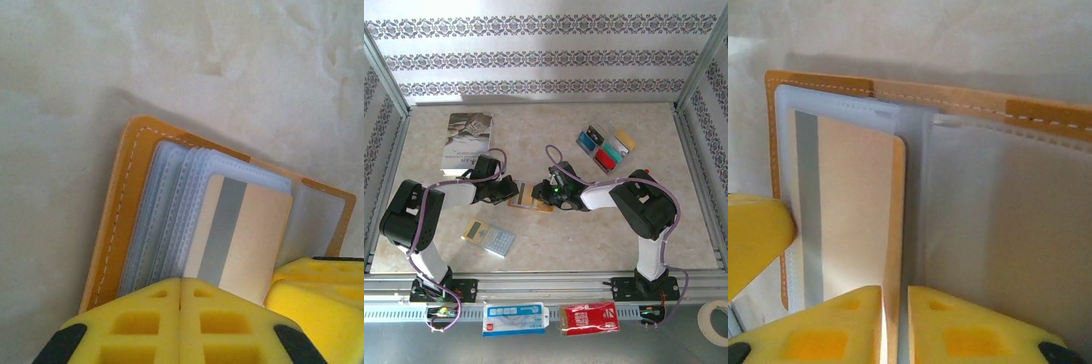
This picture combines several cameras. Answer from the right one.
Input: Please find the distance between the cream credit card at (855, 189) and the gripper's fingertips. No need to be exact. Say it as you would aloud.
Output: Three centimetres
